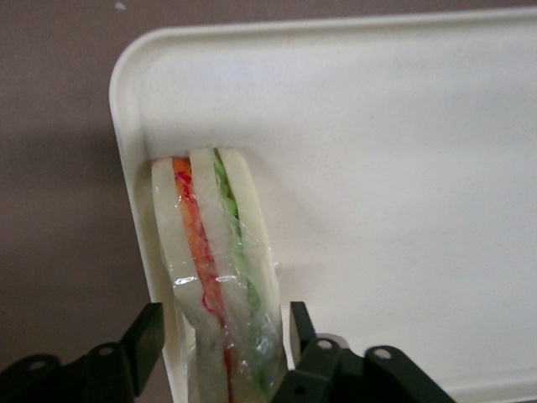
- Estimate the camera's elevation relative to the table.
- 18.6cm.
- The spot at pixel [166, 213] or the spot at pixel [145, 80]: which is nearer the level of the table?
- The spot at pixel [145, 80].
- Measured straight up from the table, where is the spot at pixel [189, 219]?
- 3.9cm.
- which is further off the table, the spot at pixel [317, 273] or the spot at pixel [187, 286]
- The spot at pixel [187, 286].
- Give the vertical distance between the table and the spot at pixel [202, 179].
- 2.5cm.
